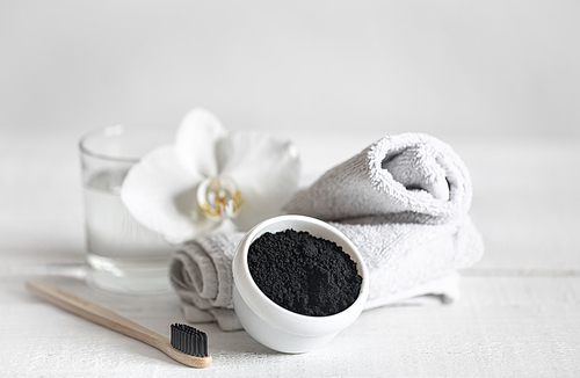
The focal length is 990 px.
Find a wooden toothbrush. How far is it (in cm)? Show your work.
Position in the image: (174, 348)
Endpoints: (28, 285), (209, 357)
Apparent span = √((209 − 28)² + (357 − 285)²) = 195 px
Physical span ≈ 10.5 cm
Distance = focal length × physical span / apparent span = 990 × 10.5 / 195 = 53.3 cm
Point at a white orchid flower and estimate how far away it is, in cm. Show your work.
Position in the image: (209, 179)
Endpoints: (121, 197), (297, 160)
Apparent span = √((297 − 121)² + (197 − 160)²) = 180 px
Physical span ≈ 11.2 cm
Distance = focal length × physical span / apparent span = 990 × 11.2 / 180 = 61.6 cm
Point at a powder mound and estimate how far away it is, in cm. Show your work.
Position in the image: (304, 273)
Endpoints: (248, 251), (357, 295)
Apparent span = √((357 − 248)² + (295 − 251)²) = 118 px
Physical span ≈ 6.1 cm
Distance = focal length × physical span / apparent span = 990 × 6.1 / 118 = 51.2 cm
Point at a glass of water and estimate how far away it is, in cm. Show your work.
Position in the image: (111, 219)
Endpoints: (109, 126), (129, 292)
Apparent span = √((129 − 109)² + (292 − 126)²) = 167 px
Physical span ≈ 10.3 cm
Distance = focal length × physical span / apparent span = 990 × 10.3 / 167 = 61.1 cm
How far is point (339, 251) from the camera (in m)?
0.532
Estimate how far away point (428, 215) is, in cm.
56.0
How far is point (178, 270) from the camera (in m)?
0.594
